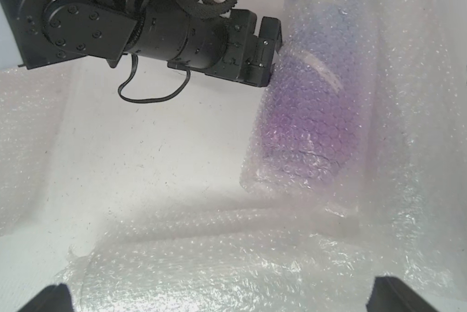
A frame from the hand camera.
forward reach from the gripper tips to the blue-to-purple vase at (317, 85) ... 21.6 centimetres
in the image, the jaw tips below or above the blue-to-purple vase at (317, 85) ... below
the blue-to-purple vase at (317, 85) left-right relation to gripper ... right
